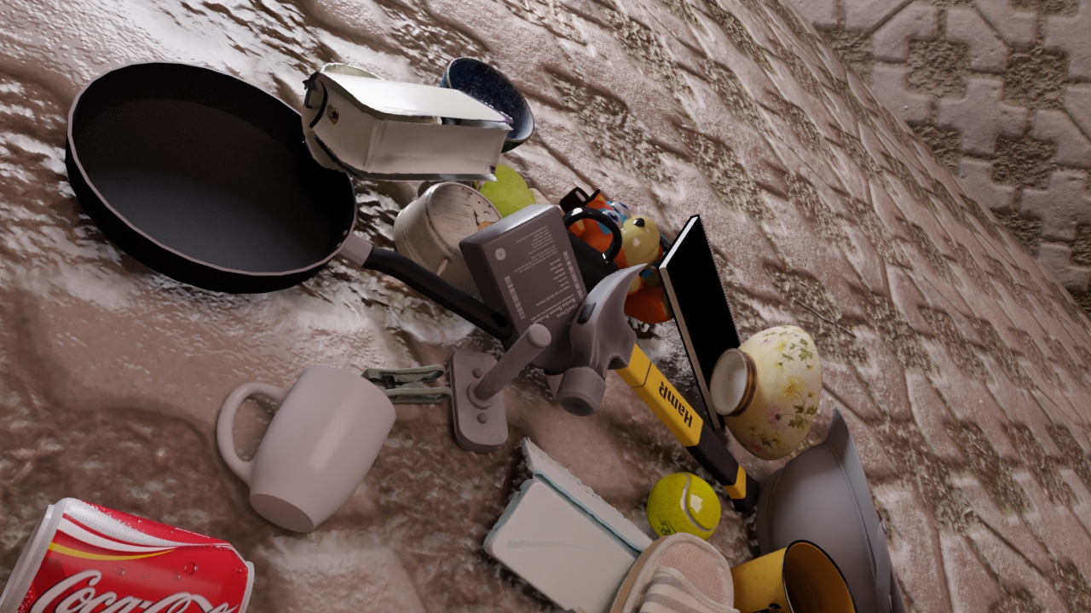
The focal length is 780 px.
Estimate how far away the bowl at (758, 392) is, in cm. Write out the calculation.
Edge pixels: (767, 328), (767, 460)
Real span ≈ 13.9 cm
Apparent span = 460 - 328 = 132 px
Distance from the camera = focal length * real span / apparent span = 780 * 13.9 / 132 = 82.1 cm
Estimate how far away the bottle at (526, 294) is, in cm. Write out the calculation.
Edge pixels: (485, 227), (556, 392)
Real span ≈ 16.0 cm
Apparent span = sqrt((556 - 485)^2 + (392 - 227)^2) = 180 px
Distance from the camera = focal length * real span / apparent span = 780 * 16.0 / 180 = 69.3 cm
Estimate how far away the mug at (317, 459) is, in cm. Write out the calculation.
Edge pixels: (216, 424), (394, 424)
Real span ≈ 11.5 cm
Apparent span = 394 - 216 = 178 px
Distance from the camera = focal length * real span / apparent span = 780 * 11.5 / 178 = 50.4 cm
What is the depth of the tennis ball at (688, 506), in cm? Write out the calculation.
Edge pixels: (646, 506), (721, 506)
Real span ≈ 6.8 cm
Apparent span = 721 - 646 = 75 px
Distance from the camera = focal length * real span / apparent span = 780 * 6.8 / 75 = 70.7 cm
